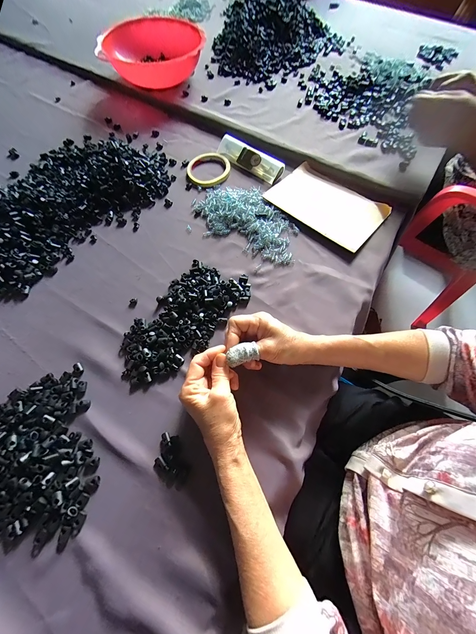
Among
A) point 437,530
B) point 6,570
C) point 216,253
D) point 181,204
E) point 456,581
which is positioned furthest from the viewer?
point 181,204

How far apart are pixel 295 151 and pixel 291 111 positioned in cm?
15.4

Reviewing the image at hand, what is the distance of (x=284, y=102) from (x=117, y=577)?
91.6 cm

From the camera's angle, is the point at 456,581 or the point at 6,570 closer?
the point at 456,581

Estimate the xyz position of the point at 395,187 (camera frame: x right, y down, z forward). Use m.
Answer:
(0.317, -0.261, 0.498)

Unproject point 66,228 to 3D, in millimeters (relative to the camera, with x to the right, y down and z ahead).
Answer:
(-313, -162, 450)

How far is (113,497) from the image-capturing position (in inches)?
11.38

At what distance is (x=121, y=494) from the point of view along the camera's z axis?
0.291m

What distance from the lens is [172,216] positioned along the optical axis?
1.572 feet

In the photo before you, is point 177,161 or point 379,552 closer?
point 379,552

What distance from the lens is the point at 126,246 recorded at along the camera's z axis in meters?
0.445

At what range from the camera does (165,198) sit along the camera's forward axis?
1.624 ft

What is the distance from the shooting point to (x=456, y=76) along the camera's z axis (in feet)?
1.863

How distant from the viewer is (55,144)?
1.859ft

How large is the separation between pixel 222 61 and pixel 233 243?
65.2 cm

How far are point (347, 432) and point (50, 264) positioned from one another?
566 mm

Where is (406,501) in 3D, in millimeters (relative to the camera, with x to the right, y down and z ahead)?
(181, 199, 263)

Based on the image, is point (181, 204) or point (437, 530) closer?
point (437, 530)

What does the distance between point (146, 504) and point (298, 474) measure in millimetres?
185

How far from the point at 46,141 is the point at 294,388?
76.6 centimetres

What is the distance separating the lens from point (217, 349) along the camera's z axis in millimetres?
304

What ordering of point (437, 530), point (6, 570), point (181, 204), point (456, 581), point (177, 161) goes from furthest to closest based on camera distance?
point (177, 161) → point (181, 204) → point (6, 570) → point (437, 530) → point (456, 581)

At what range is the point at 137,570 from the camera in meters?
0.260
